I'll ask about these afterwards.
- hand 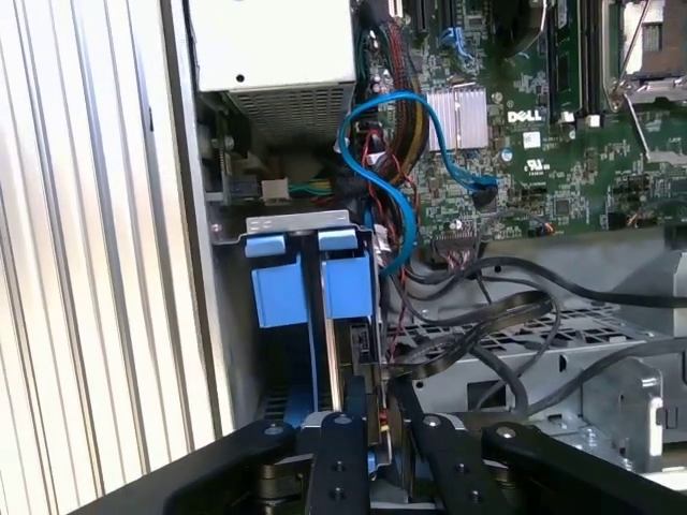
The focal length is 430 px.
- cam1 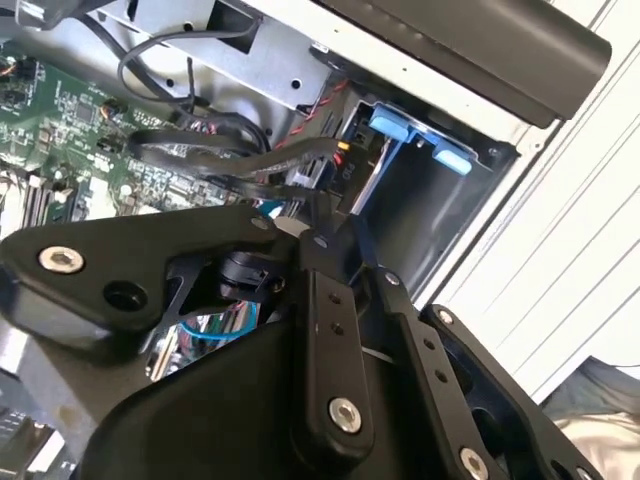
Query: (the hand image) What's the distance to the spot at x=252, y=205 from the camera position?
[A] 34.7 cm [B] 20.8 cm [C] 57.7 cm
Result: B
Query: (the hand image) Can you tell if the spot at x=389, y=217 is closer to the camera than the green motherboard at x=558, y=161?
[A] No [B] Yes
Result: B
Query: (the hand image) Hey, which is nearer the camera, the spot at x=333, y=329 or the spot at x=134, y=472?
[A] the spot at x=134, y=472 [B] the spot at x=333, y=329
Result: B
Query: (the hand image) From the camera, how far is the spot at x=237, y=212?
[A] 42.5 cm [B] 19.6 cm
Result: B
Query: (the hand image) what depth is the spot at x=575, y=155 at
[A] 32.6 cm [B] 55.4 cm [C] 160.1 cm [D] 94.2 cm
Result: A
